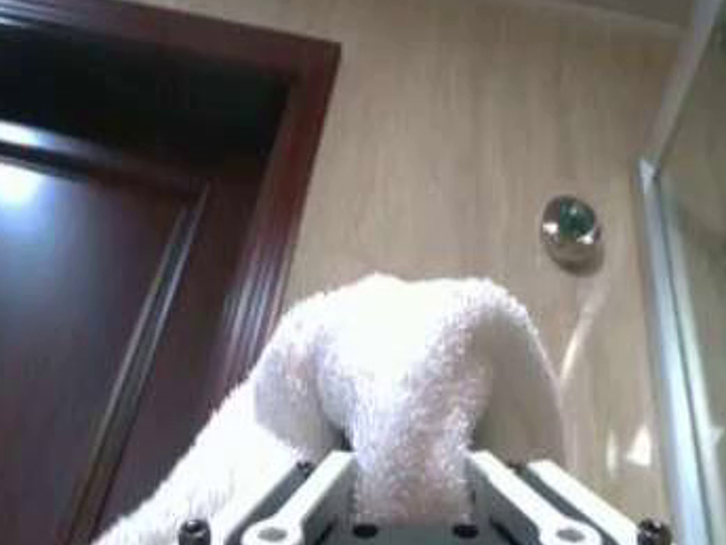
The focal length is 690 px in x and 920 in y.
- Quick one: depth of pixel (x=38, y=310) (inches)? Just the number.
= 39
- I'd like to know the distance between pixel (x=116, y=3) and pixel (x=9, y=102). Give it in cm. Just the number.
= 24
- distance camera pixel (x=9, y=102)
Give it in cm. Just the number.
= 118
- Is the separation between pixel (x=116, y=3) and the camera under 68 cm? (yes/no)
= No.
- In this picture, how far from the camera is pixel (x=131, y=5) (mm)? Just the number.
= 1128
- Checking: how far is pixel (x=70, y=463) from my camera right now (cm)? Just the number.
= 88
